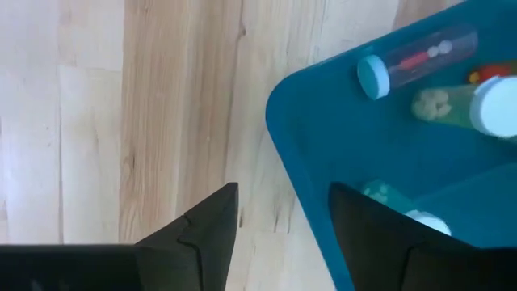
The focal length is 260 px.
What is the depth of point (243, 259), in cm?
20.2
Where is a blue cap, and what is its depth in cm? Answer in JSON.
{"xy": [374, 77], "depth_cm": 15.2}
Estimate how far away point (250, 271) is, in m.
0.204
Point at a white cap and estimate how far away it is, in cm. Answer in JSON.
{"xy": [489, 105], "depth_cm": 11.5}
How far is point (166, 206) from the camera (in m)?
0.194
